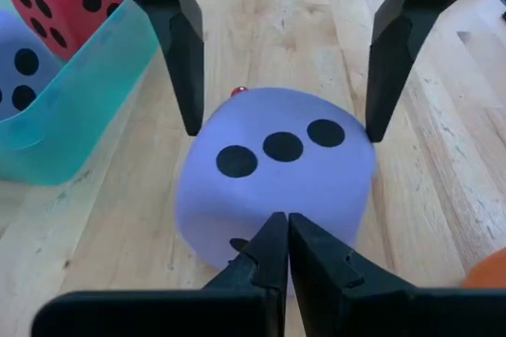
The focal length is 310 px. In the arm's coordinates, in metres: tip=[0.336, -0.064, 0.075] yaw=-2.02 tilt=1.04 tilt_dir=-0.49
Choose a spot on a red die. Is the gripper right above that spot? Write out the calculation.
Red die: at (65, 17)
Where the gripper would land: (265, 297)
Gap right in the image ≈ -0.163 m
Gap up in the image ≈ 0.191 m
Image right, in the arm's axes = (cos(yaw), sin(yaw)) = (cos(-2.02), sin(-2.02)) = (-0.434, -0.901)
Image up, in the arm's axes = (-sin(yaw), cos(yaw)) = (0.901, -0.434)
Move = gap right * image right + gap up * image up = -0.163 * (-0.434, -0.901) + 0.191 * (0.901, -0.434) = (0.243, 0.064) m
Target = tip + move = (0.336, -0.064) + (0.243, 0.064) = (0.579, 0.000) m
Distance to move = sqrt(0.243^2 + 0.064^2) = 0.251 m
Lined up (within 0.02 m)? 0.251 >= 0.02, so no
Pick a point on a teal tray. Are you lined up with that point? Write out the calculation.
Teal tray: at (31, 148)
Where the gripper would land: (265, 297)
Gap right in the image ≈ -0.138 m
Gap up in the image ≈ 0.066 m
Image right, in the arm's axes = (cos(yaw), sin(yaw)) = (cos(-2.02), sin(-2.02)) = (-0.434, -0.901)
Image up, in the arm's axes = (-sin(yaw), cos(yaw)) = (0.901, -0.434)
Move = gap right * image right + gap up * image up = -0.138 * (-0.434, -0.901) + 0.066 * (0.901, -0.434) = (0.119, 0.096) m
Target = tip + move = (0.336, -0.064) + (0.119, 0.096) = (0.455, 0.032) m
Distance to move = sqrt(0.119^2 + 0.096^2) = 0.153 m
Lined up (within 0.02 m)? 0.153 >= 0.02, so no
